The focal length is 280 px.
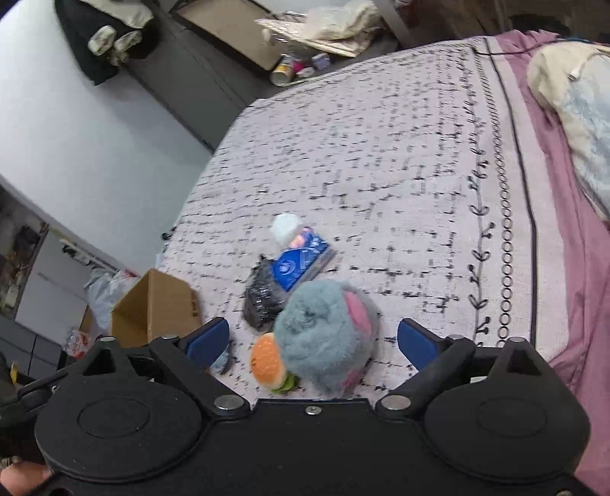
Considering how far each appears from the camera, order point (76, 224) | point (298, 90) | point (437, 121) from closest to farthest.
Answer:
point (437, 121)
point (298, 90)
point (76, 224)

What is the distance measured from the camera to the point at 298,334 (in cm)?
21.5

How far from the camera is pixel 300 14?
66.4 centimetres

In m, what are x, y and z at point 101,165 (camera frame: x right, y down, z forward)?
(-1.067, -0.431, 1.098)

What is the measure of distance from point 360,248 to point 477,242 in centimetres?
11.8

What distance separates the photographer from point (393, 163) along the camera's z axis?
0.323m

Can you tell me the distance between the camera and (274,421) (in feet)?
0.168

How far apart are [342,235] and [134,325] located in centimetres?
40.2

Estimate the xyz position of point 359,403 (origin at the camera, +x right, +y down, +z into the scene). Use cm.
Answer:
(1.0, 3.5, 5.8)

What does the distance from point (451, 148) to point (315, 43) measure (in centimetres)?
61.1

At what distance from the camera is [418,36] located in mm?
590

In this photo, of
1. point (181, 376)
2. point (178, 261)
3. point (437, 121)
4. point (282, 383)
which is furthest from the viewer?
point (178, 261)

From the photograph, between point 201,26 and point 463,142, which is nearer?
point 463,142

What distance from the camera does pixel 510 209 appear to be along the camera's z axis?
0.736 feet

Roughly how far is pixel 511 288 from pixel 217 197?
52.1 centimetres

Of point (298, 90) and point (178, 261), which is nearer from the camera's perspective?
point (178, 261)

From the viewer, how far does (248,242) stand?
41.6 centimetres

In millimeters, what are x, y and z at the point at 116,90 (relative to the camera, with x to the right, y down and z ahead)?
(-1078, -876, 1092)

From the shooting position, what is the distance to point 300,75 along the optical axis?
743 mm

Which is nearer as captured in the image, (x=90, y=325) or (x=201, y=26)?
(x=201, y=26)

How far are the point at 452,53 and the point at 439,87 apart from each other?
0.131 m

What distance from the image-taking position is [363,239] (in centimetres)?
29.3

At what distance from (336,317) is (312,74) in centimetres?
76.3
